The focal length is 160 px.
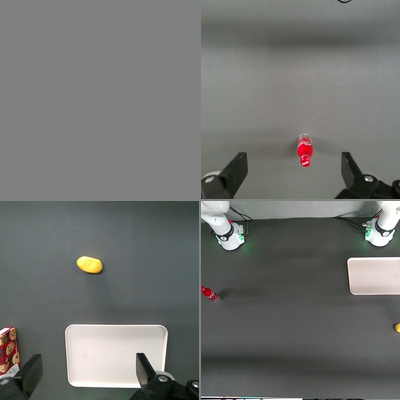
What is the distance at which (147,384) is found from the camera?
0.333ft

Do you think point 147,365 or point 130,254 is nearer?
point 147,365

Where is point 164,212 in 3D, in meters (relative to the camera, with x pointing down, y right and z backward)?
(-0.281, 0.208, -0.516)

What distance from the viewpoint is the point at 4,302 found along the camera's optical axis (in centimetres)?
59.6

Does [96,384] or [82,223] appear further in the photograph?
[96,384]

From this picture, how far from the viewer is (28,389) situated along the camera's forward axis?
0.120 m

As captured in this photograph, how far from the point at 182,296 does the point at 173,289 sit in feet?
0.142

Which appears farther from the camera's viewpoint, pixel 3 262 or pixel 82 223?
pixel 3 262

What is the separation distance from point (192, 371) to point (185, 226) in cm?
53.6

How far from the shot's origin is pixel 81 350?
2.027ft

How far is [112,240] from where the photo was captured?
538 mm

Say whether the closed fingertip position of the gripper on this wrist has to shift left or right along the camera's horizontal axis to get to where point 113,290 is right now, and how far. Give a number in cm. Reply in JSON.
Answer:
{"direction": "right", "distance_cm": 6.2}

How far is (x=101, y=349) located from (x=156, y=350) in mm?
213

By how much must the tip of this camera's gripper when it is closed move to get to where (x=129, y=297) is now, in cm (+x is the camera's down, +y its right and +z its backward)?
(-6.6, 11.7, -41.0)

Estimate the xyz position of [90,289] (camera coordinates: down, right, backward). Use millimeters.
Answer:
(-38, -33, -573)

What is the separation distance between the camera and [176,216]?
516 mm

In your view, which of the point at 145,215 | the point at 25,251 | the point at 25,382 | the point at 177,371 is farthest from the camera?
the point at 177,371

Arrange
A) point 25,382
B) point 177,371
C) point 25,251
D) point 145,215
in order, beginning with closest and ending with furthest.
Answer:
point 25,382 → point 145,215 → point 25,251 → point 177,371

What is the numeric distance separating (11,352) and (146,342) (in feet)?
1.659

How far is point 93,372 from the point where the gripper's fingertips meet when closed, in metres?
0.525

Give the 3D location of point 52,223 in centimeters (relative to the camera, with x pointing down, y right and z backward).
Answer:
(-25.6, -15.5, -53.6)

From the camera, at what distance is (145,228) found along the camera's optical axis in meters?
0.527

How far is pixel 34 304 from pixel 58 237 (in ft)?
0.829

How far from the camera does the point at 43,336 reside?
616mm

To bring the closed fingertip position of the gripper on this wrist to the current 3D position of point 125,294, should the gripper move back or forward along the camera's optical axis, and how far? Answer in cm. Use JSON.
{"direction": "forward", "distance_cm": 40.9}

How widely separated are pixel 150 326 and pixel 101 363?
0.237 metres

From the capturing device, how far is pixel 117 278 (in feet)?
1.843
